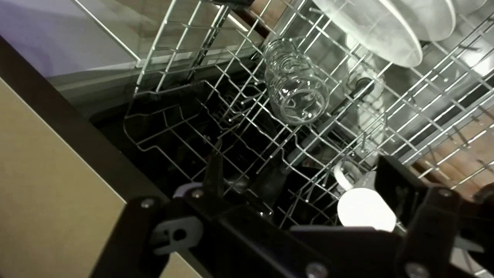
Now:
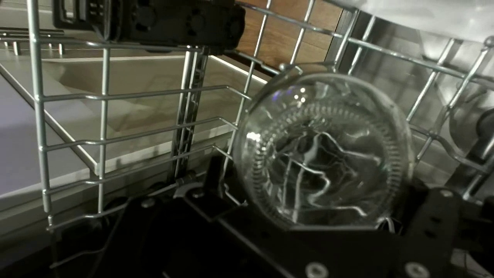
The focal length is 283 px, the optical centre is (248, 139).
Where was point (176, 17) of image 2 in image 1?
out of view
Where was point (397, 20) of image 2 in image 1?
[338, 27]
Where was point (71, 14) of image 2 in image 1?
out of view
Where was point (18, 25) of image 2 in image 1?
out of view
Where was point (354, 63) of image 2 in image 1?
[314, 40]
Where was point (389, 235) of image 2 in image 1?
on the gripper
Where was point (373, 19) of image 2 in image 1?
[328, 21]
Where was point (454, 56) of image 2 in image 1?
[355, 51]
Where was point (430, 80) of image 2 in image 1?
[343, 59]
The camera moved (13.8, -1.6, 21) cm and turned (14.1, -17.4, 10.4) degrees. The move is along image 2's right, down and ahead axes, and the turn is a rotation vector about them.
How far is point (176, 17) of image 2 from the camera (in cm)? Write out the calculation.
In image 1: out of view, so can't triangulate
Estimated depth ≈ 23.6 cm
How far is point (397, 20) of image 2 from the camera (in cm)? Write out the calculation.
In image 1: (338, 27)
Lens distortion: small
With the camera's turn undone = (338, 27) rotated by (-14.1, 17.4, -10.4) degrees = (416, 69)
Parallax in y = 69 - 20 = 49 px
Pixels from centre = 69 - 139 = -70 px
Depth = (focal length · move down - pixels from centre · move ahead) / parallax = (283 · (-1.6) - (-70) · 21) / 49 = (-452.8 - (-1470)) / 49 = 1017.2 / 49 = 20.8 cm
